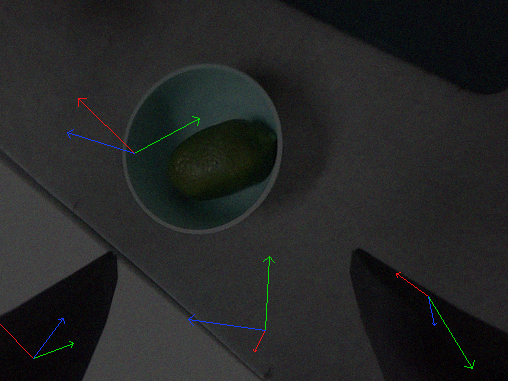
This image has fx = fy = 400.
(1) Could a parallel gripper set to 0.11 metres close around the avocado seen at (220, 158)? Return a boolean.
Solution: True
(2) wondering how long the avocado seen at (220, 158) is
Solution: My estimate is 0.083 metres.
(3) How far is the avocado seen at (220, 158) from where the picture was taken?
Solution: Looks like 0.269 metres.
